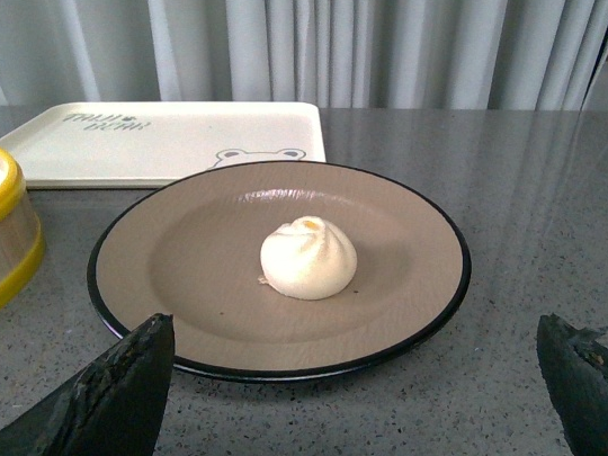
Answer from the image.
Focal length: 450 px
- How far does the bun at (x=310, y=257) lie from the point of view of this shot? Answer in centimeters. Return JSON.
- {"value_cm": 25.1}
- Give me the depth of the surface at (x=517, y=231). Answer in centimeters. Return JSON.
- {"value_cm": 37.8}
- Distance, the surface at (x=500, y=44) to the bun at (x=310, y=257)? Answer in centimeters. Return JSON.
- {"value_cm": 59.5}
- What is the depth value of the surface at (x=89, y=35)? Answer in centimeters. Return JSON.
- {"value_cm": 64.3}
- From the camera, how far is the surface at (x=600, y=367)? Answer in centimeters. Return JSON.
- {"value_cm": 7.9}
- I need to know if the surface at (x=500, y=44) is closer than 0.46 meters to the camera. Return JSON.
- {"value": false}
